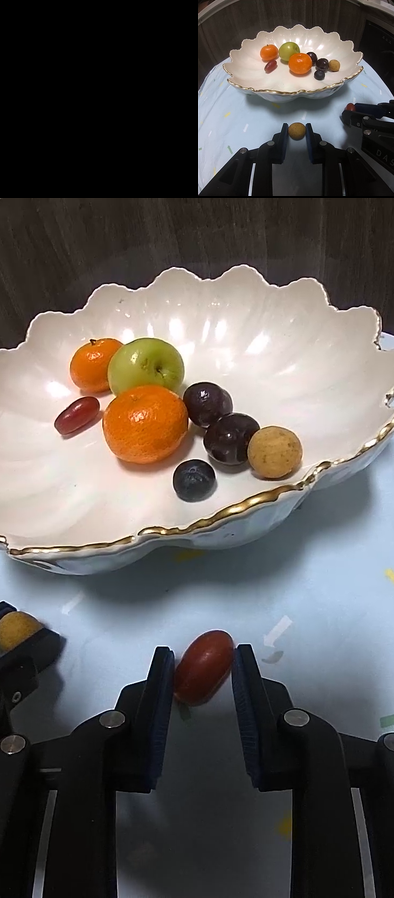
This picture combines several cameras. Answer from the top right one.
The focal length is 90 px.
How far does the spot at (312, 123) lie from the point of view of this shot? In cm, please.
Roughly 13.3 centimetres.

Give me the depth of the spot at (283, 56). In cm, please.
18.9 centimetres.

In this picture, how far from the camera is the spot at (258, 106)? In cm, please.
That's 15.2 centimetres.

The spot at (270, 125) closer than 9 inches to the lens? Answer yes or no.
yes

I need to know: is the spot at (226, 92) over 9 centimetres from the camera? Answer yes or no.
yes

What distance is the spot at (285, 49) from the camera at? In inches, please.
I'd say 7.1 inches.

